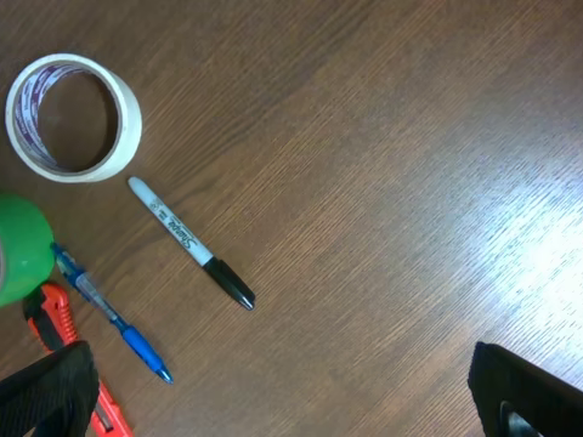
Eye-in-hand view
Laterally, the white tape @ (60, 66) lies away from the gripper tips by 6.5 inches to the left.
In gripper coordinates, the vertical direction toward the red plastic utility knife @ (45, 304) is down.
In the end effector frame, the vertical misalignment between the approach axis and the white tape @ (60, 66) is 2.1 inches up.
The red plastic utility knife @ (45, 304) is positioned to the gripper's left.
